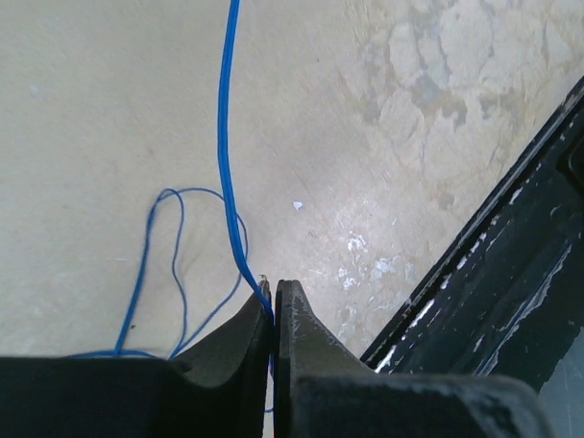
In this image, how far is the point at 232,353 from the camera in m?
0.083

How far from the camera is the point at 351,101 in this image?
26.8 cm

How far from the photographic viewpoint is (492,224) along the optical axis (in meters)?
0.292

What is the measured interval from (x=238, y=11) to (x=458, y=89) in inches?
6.36

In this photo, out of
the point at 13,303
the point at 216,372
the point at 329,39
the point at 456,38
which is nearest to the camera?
the point at 216,372

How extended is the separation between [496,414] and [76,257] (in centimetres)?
22.7

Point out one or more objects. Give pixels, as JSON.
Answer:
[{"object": "blue cable", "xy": [225, 129]}]

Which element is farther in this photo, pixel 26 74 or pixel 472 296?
pixel 472 296

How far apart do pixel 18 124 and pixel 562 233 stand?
36.2cm

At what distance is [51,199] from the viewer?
8.53 inches

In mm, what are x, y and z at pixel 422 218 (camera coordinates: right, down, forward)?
(89, 0, 279)

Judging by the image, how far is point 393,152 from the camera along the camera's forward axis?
0.275 metres

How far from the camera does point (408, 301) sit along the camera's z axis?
27.2 cm

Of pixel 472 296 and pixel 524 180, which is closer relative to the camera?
pixel 472 296

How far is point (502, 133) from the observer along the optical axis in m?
0.302

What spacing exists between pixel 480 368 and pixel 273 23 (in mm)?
265

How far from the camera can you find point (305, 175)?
0.257m

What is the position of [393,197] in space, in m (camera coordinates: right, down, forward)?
(0.068, -0.014, 0.273)
